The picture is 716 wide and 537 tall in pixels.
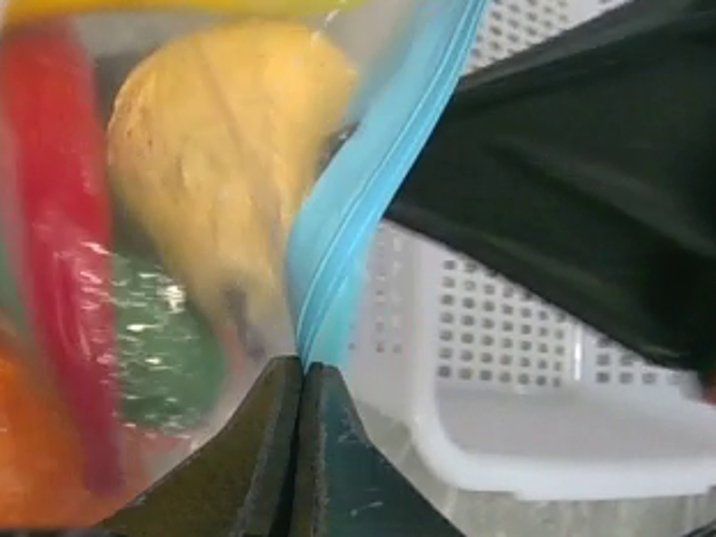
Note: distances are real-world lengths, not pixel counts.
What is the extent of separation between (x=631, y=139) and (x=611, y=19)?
0.072 feet

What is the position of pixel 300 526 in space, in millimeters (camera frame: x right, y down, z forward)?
(-5, 24, 85)

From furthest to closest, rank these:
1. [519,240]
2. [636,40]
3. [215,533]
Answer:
[519,240], [636,40], [215,533]

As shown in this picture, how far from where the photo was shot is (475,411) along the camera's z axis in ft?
1.478

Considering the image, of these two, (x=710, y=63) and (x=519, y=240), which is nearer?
(x=710, y=63)

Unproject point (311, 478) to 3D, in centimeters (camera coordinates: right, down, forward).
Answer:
(-0.5, 2.2, 9.5)

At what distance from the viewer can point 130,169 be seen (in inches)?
6.83

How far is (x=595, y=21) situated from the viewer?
0.547 ft

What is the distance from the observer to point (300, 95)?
0.564 feet

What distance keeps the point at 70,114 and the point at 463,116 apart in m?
0.077

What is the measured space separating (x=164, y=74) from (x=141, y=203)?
2.6cm

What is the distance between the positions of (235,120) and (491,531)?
14.99 inches

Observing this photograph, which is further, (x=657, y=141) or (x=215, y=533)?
(x=657, y=141)

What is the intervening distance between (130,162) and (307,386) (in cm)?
6.7

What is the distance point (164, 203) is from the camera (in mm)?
171

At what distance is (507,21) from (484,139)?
0.391 m

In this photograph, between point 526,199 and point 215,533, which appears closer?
point 215,533

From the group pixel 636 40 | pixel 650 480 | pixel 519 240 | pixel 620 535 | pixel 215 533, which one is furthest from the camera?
pixel 620 535

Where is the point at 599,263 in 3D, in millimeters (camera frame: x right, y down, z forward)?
(47, -1, 175)

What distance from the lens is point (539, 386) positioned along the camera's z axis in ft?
1.713

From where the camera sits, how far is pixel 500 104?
0.552 feet

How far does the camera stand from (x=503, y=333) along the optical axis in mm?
507

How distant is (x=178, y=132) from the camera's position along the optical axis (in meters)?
0.173
